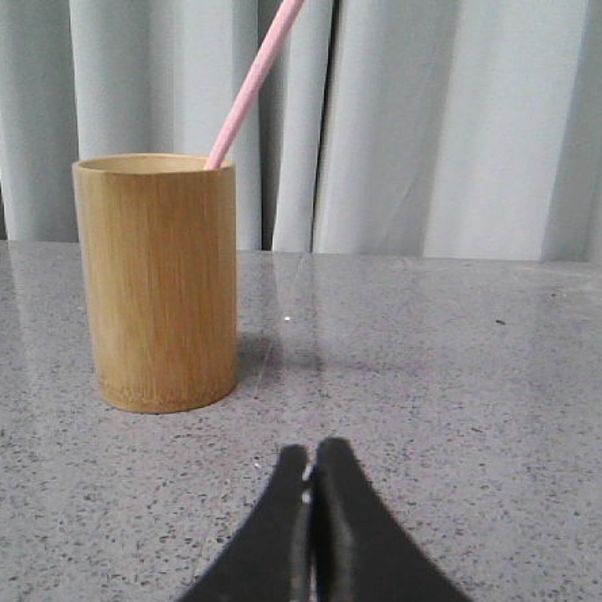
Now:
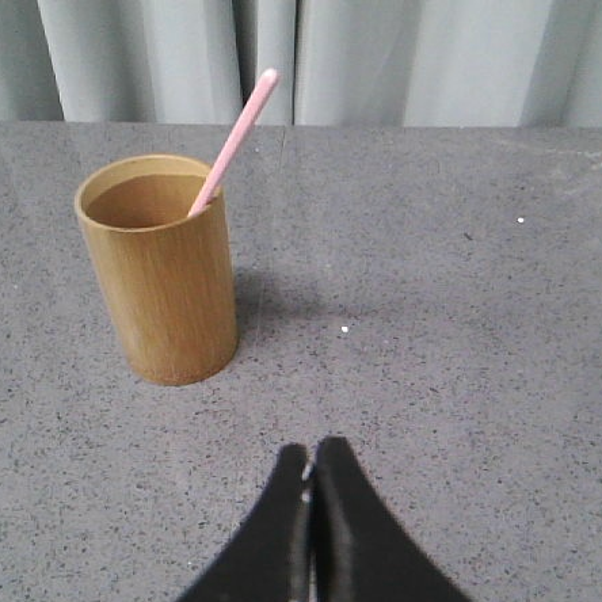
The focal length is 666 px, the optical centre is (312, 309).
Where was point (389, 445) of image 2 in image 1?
[423, 474]
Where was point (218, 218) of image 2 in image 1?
[228, 191]
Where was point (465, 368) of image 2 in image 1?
[513, 414]
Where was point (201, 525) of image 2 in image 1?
[163, 539]
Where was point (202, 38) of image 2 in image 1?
hidden
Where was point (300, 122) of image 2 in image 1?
[318, 251]
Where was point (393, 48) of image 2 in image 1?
[411, 185]
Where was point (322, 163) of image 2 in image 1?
[339, 273]
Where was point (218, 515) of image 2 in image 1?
[189, 530]
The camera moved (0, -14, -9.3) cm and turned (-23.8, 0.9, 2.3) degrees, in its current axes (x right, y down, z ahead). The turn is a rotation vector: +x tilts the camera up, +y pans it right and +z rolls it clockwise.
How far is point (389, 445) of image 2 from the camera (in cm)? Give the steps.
In image 1: (423, 474)
Lens distortion: small
Without the rotation = (423, 474) rotated by (23.8, -0.9, -2.3) degrees = (412, 189)
Parallax in y = 189 - 445 = -256 px
Pixels from centre = 189 - 309 = -120 px
Depth = (focal length * move down - pixels from centre * move ahead) / parallax = (666 * (-14) - (-120) * (-9.3)) / (-256) = (-9324 - 1116) / (-256) = -10440 / (-256) = 40.8 cm
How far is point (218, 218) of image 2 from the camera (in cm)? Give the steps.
In image 1: (228, 191)
Lens distortion: small
Without the rotation = (228, 191) rotated by (23.8, -0.9, -2.3) degrees = (189, -134)
Parallax in y = -134 - 218 = -352 px
Pixels from centre = -134 - 309 = -443 px
Depth = (focal length * move down - pixels from centre * move ahead) / parallax = (666 * (-14) - (-443) * (-9.3)) / (-352) = (-9324 - 4119.9) / (-352) = -13443.9 / (-352) = 38.2 cm
